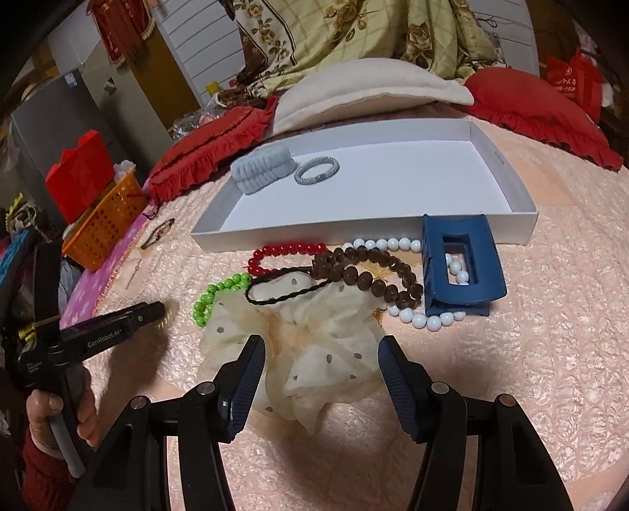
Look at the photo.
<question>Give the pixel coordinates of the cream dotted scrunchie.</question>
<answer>(311, 354)</answer>
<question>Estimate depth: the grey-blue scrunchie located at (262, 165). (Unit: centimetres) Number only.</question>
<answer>28.9</answer>
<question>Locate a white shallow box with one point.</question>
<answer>(370, 232)</answer>
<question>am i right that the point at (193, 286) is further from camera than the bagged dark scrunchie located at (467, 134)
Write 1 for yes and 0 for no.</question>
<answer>not found</answer>
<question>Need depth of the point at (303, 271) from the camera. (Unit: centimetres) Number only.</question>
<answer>16.7</answer>
